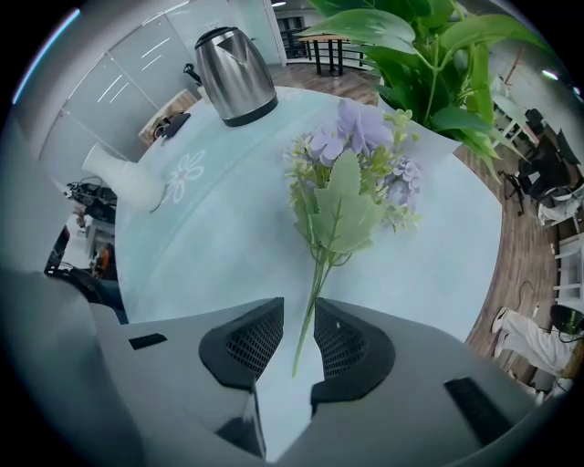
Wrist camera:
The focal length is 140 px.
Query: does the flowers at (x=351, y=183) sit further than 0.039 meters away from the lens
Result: Yes
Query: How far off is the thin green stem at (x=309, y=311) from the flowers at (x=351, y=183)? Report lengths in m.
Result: 0.128 meters or so.
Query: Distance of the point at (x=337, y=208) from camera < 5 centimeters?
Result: No
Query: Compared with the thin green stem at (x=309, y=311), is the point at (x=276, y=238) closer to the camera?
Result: No
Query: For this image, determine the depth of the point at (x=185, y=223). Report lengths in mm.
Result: Maybe 214 millimeters.
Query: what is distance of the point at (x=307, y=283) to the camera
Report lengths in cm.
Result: I'd estimate 14.7 centimeters.
